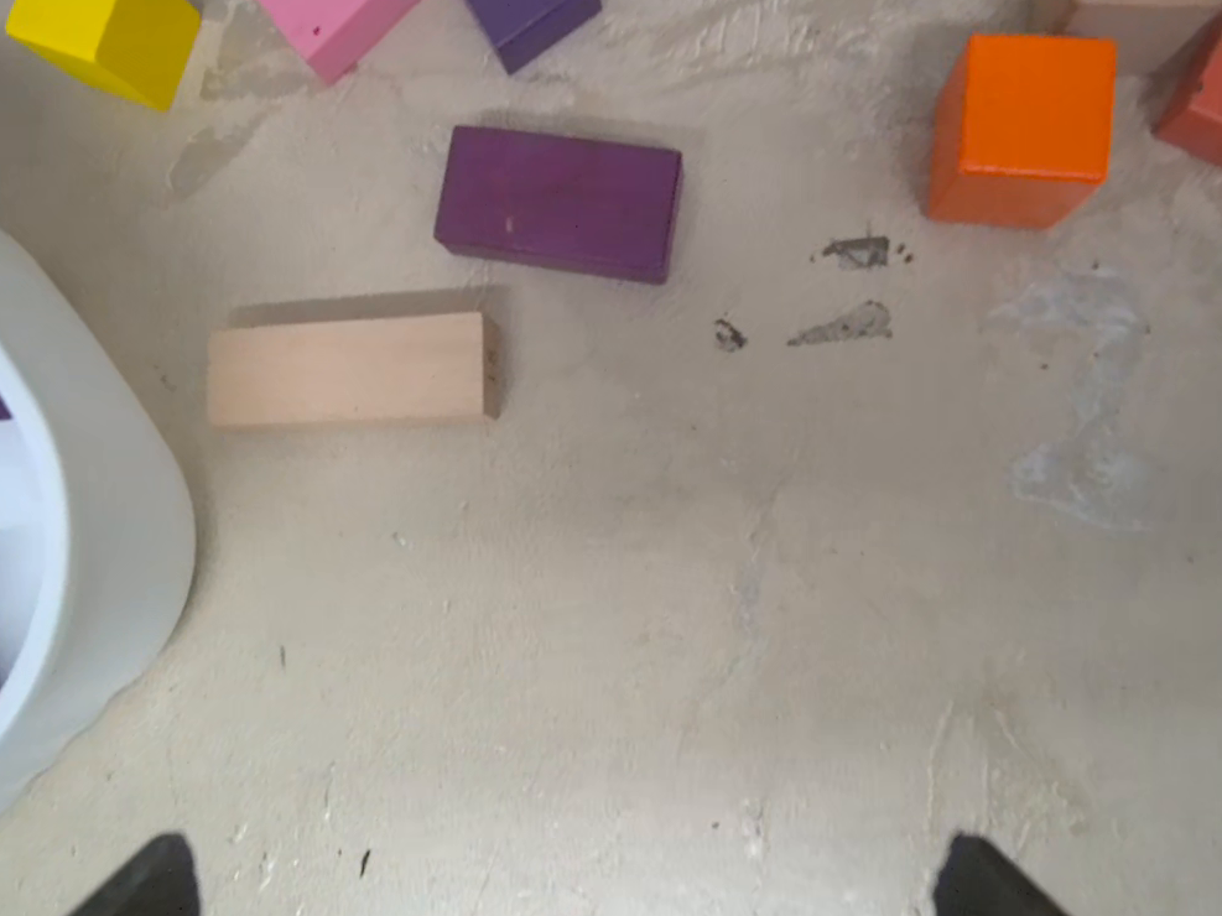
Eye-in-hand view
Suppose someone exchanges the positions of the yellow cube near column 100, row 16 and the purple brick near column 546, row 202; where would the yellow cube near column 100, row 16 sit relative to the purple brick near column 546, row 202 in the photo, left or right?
right
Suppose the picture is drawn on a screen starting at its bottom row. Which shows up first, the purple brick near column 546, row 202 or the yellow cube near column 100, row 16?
the purple brick
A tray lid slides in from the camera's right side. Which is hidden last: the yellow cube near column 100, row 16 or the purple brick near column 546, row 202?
the yellow cube
